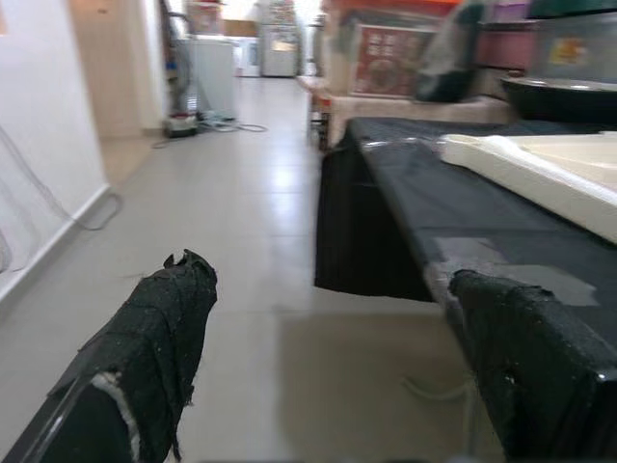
Work out how far the spot at pixel (433, 256) is from the camera's viewpoint.
349 mm.
What is the true 3D distance from the spot at pixel (545, 392) to the spot at pixel (574, 287)?
294 mm.
Seen from the camera, which is farther off, the spot at pixel (392, 154) or the spot at pixel (1, 202)?
The spot at pixel (1, 202).
By what amount is the spot at pixel (375, 148) deeper than the spot at pixel (545, 392)?
576 mm.
From this vantage point, how far off is the spot at pixel (527, 402)?
72 mm.
What depth would a depth sensor at the camera report for the spot at pixel (574, 287)?
310 mm.
So how far is the spot at pixel (433, 256) from the spot at pixel (1, 202)?
1334 mm.
